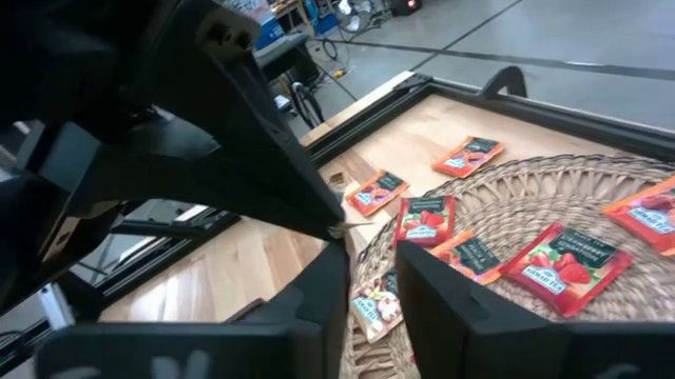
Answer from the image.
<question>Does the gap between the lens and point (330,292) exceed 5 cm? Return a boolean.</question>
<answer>True</answer>
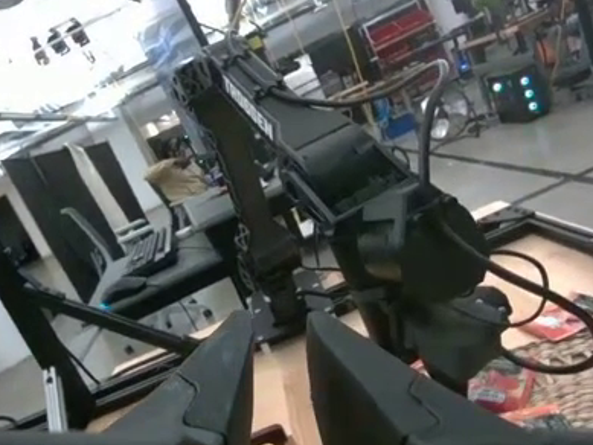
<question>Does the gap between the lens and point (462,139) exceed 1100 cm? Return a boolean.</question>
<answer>False</answer>
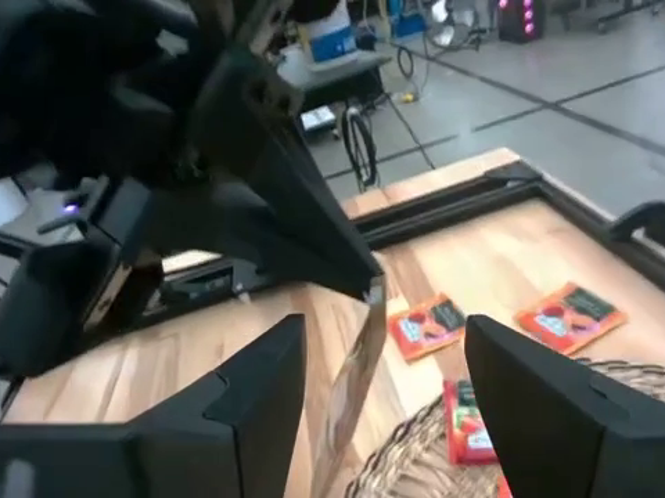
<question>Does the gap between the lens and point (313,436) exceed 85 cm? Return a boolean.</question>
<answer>False</answer>
